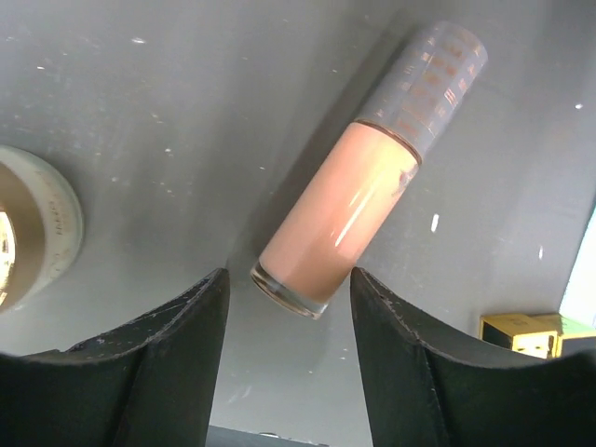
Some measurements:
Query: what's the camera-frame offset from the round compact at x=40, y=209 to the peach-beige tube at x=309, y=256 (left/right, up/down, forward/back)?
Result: Right 83 mm, down 16 mm and forward 16 mm
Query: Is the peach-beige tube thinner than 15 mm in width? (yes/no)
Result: No
